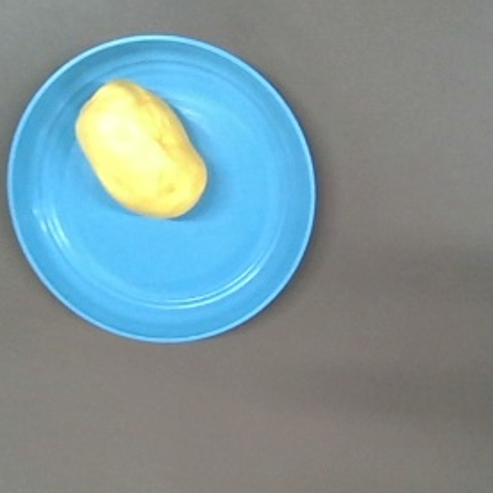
How much length does the yellow potato at pixel x=133, y=138 have? (in mm) Answer: about 89 millimeters
Who's farther from the camera here, the yellow potato at pixel x=133, y=138 or the light-blue plate at pixel x=193, y=275? Answer: the light-blue plate
To grasp the yellow potato at pixel x=133, y=138, what opening width is needed? (in mm) Answer: about 60 millimeters
Can the hand, opened 400 millimeters, get around the light-blue plate at pixel x=193, y=275? Write 1 for yes and 0 for no. Answer: 1
